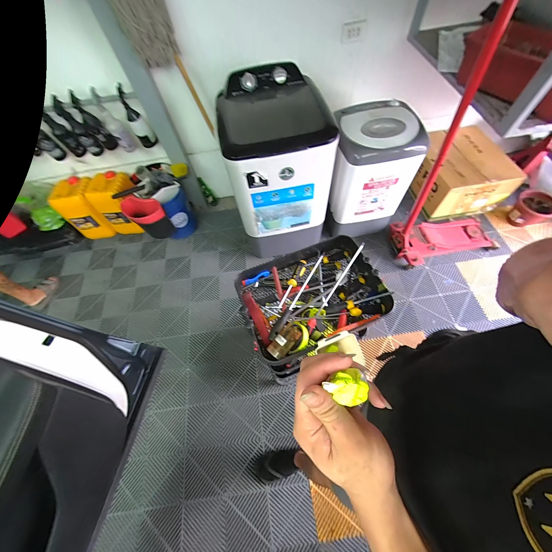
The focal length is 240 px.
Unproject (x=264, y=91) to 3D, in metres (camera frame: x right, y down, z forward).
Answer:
(-0.056, -0.870, 1.116)

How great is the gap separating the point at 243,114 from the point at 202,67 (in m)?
0.43

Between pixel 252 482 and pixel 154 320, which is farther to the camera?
pixel 154 320

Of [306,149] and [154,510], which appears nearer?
[306,149]

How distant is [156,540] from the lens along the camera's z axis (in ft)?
3.46

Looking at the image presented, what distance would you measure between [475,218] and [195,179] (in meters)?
2.03

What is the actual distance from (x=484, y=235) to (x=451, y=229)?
24.2cm

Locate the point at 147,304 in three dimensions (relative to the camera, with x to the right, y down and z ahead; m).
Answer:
(-0.858, 0.192, 1.580)

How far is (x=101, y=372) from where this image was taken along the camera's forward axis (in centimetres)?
73.0

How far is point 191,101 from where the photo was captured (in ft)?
4.23

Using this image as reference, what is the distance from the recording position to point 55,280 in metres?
1.68

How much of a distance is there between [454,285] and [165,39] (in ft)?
6.56

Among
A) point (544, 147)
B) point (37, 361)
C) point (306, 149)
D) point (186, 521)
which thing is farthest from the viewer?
point (544, 147)

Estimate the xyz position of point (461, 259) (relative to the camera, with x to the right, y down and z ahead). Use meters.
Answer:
(1.227, -0.111, 1.563)

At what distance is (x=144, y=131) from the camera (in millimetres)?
1367

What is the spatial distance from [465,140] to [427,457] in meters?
2.12

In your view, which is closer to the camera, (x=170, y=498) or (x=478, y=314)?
(x=170, y=498)

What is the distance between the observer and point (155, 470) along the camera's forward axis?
1.16 metres

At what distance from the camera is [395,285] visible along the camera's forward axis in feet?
4.99

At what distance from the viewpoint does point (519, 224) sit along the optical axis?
5.439 ft

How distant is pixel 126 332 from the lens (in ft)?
4.91

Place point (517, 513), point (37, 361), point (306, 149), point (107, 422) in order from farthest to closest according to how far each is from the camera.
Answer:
point (306, 149)
point (107, 422)
point (37, 361)
point (517, 513)

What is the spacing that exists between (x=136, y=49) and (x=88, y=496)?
164.5 centimetres
